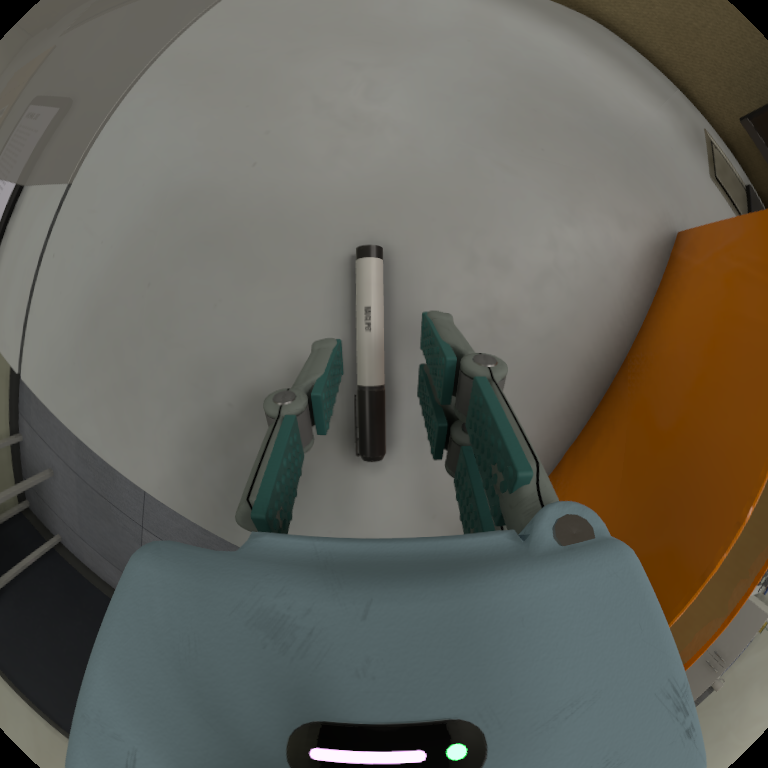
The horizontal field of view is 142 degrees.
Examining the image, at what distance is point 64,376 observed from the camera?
0.190 m

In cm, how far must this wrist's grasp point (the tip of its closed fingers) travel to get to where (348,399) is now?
7.8

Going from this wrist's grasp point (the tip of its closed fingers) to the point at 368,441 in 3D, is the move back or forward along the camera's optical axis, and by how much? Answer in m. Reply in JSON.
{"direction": "forward", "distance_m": 0.060}

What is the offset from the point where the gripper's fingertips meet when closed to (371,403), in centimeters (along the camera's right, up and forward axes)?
(-0.6, -1.6, 5.7)

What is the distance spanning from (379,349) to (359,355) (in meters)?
0.013

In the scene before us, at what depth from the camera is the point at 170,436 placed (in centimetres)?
20.3

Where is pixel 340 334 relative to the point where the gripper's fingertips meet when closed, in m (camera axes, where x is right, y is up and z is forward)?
(-0.027, 0.028, 0.068)

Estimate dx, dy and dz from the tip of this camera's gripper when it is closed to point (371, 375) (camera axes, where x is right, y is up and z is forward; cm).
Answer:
(-0.6, 0.1, 5.5)

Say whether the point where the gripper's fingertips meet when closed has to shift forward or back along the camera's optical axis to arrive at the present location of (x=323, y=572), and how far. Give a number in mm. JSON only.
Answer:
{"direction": "back", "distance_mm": 96}

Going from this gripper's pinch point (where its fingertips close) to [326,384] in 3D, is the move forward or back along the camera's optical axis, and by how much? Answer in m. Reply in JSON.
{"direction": "back", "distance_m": 0.021}

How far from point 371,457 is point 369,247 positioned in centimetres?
12.9

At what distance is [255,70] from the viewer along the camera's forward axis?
0.521ft

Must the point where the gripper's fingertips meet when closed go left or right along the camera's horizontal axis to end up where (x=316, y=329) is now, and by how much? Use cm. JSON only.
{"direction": "left", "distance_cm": 4.3}

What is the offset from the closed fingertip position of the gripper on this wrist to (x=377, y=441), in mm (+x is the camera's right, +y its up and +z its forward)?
(-3, -40, 61)

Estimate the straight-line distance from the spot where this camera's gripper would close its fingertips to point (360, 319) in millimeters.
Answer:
64

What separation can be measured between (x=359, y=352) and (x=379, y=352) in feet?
0.040

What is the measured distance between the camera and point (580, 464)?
0.194 metres

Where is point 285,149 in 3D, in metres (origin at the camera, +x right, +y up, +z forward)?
(-0.073, 0.173, 0.176)

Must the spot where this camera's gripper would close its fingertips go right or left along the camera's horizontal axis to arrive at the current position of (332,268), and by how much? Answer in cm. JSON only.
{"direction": "left", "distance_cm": 3.2}

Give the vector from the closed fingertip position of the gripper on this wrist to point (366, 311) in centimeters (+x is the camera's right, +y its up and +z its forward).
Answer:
(-0.9, 3.9, 5.0)
